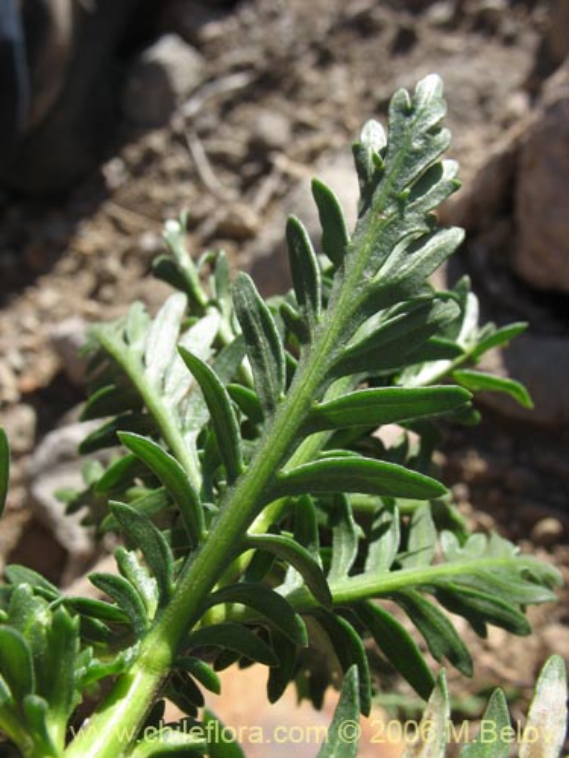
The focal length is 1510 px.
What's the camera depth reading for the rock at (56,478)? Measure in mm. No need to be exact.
445 mm
